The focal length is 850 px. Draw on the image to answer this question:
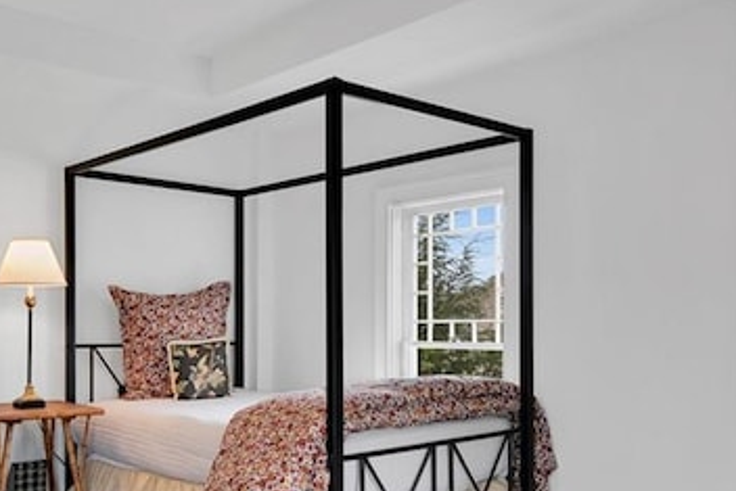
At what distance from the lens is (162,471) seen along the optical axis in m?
3.43

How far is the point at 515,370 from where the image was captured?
12.1 ft

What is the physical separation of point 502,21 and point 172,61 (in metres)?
1.70

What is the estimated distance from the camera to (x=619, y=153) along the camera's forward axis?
3.35m

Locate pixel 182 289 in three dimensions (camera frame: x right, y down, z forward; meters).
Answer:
(-1.03, 0.25, 4.66)

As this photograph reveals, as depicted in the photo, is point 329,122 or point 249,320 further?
point 249,320

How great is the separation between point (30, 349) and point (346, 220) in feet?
5.61

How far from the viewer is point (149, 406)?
382cm

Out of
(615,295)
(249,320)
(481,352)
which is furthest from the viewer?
(249,320)

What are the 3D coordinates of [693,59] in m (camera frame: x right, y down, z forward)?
(1.18, -0.67, 3.17)

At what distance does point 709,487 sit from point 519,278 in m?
1.06

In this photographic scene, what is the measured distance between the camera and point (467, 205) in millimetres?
4087

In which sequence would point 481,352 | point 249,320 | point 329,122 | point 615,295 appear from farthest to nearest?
point 249,320, point 481,352, point 615,295, point 329,122

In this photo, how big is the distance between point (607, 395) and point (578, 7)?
4.84 feet

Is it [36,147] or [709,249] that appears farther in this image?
[36,147]

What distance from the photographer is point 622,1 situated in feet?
10.1

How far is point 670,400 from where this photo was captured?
314cm

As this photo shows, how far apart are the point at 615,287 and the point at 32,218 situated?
274cm

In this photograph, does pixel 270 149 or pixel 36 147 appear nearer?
pixel 36 147

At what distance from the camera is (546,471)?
3414 mm

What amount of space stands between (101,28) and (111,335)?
60.0 inches

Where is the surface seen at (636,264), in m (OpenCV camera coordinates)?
(1.03, 0.08, 3.27)

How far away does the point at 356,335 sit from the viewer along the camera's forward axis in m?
4.39
